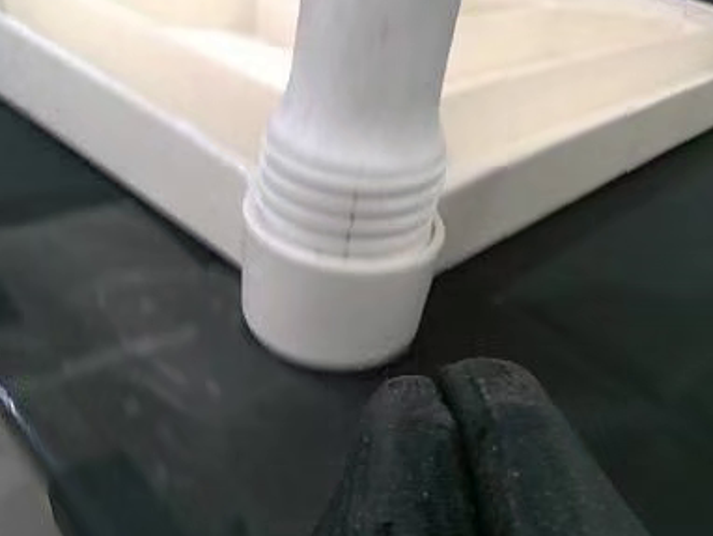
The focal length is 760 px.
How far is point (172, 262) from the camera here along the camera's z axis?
23.1 centimetres

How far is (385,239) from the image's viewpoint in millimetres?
184

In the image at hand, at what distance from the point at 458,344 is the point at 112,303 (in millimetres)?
99

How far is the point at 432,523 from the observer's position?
0.203 ft

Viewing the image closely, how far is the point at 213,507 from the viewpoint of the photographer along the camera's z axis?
0.161 meters

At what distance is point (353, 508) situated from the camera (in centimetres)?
6.4

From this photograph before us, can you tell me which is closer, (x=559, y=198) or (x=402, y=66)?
(x=402, y=66)

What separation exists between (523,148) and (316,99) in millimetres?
103

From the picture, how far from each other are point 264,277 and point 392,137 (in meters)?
0.051

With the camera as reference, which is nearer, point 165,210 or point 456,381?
point 456,381

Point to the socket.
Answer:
[344,277]

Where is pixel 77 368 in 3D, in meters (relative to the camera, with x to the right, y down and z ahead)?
(-0.070, 0.026, 0.194)

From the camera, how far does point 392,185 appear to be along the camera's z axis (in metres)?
0.176

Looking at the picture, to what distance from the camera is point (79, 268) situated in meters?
0.227

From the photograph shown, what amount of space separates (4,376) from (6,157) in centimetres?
11.4

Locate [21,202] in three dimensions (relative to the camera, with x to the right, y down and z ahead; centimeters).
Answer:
(-10.8, -2.1, 25.2)

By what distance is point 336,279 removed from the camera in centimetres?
18.6

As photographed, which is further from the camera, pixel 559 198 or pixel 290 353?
pixel 559 198
